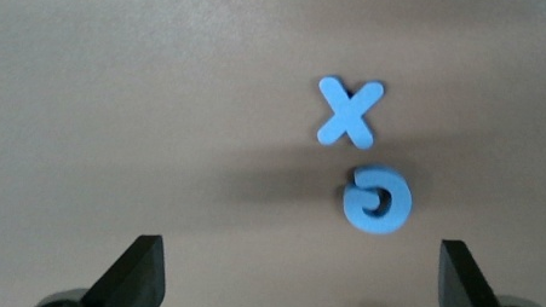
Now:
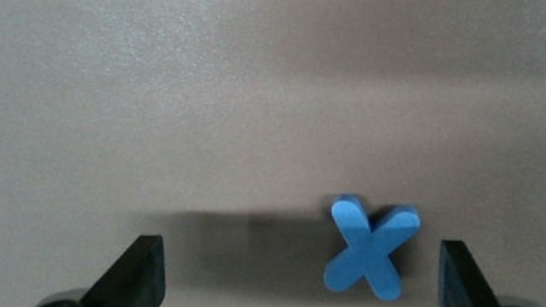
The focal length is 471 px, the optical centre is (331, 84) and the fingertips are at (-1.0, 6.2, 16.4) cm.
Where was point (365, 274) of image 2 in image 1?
[346, 130]
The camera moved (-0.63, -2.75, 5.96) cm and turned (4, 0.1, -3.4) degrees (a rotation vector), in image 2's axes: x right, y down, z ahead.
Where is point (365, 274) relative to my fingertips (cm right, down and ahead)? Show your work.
Match in image 1: (346, 130)
Lens distortion: small
With the camera's turn undone = (346, 130) rotated by (-4, -0.1, 3.4) degrees = (342, 164)
Shift in y = 164 − 274 = -110 px
Pixels from centre = 164 − 84 = 80 px
Depth = (focal length × move down − pixels from centre × move ahead) ÷ shift = (471 × (-2.75) − 80 × 5.96) ÷ (-110) = (-1295.25 − 476.8) ÷ (-110) = -1772.05 ÷ (-110) = 16.1 cm
Right of the camera = (x − centre x) × depth ÷ focal length = (365 − 331) × 16.1 ÷ 471 = 1.2 cm
Down from the camera = (y − centre y) × depth ÷ focal length = (274 − 84) × 16.1 ÷ 471 = 6.5 cm
Offset = (right, down, depth) − fingertips = (1.2, 6.5, 16.1) − (-1.0, 6.2, 16.4) = (2.2, 0.3, -0.3) cm
Between the fingers? maybe
